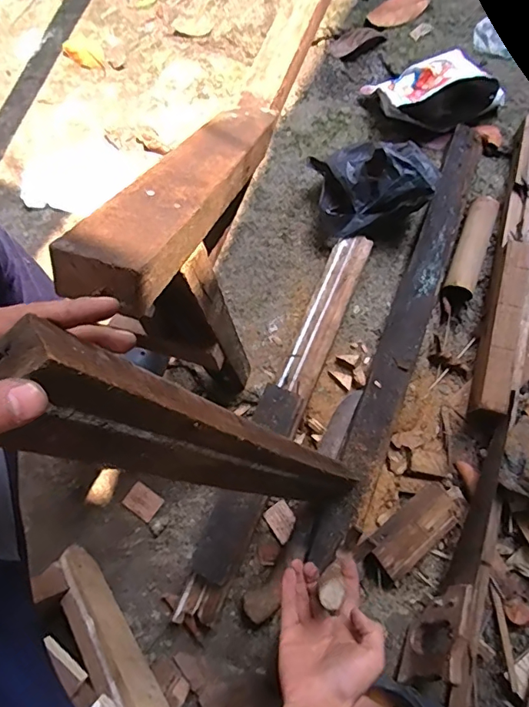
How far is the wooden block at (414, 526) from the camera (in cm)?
70.0
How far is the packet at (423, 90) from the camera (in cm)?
88.6
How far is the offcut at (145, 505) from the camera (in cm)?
75.4
